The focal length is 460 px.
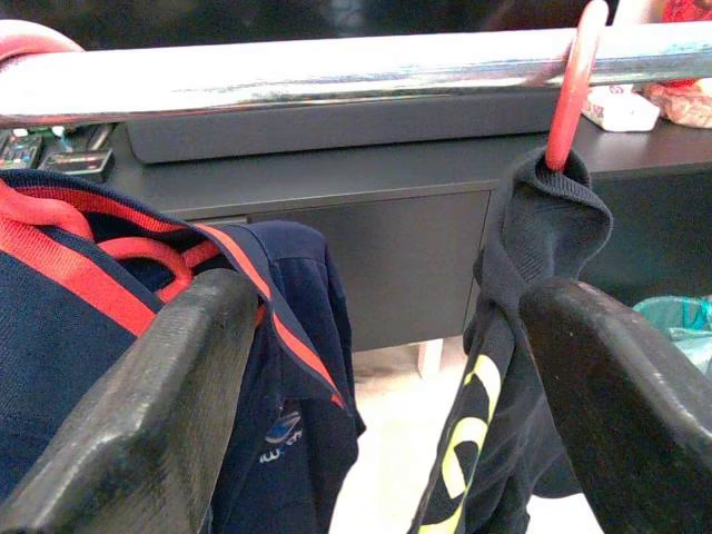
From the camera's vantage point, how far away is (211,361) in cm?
7.1

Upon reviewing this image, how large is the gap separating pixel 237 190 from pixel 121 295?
50.8cm

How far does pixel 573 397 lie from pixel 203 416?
0.062 metres

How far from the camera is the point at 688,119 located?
2.981 ft

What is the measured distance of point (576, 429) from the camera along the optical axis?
79 millimetres

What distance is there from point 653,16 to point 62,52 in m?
1.230

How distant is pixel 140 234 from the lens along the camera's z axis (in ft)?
0.580

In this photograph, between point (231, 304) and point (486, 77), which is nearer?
point (231, 304)

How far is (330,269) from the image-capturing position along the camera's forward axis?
331 millimetres

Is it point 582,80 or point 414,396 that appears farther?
point 414,396

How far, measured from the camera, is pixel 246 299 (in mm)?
94

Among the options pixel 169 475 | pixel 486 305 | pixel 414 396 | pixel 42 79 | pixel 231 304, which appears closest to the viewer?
pixel 169 475

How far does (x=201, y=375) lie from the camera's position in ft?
0.219

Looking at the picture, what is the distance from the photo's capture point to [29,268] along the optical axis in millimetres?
143

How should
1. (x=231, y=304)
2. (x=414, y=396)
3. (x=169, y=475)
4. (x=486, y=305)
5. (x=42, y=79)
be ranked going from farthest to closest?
(x=414, y=396), (x=486, y=305), (x=42, y=79), (x=231, y=304), (x=169, y=475)

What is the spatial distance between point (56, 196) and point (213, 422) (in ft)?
0.396

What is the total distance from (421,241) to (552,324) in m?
0.632

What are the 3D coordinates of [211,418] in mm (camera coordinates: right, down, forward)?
(-24, 24, 73)

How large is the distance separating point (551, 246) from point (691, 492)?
0.123m

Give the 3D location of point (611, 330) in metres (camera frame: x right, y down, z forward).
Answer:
(0.040, 0.010, 0.070)

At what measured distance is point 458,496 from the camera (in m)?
0.142

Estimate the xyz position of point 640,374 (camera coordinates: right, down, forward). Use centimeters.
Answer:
(3.9, 1.5, 6.3)
